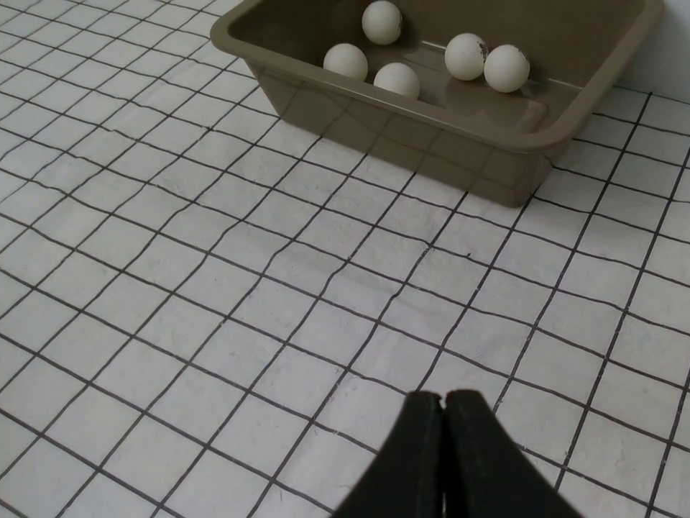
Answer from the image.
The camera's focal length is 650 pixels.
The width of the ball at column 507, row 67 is 40 mm.
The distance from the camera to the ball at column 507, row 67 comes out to 581 mm.
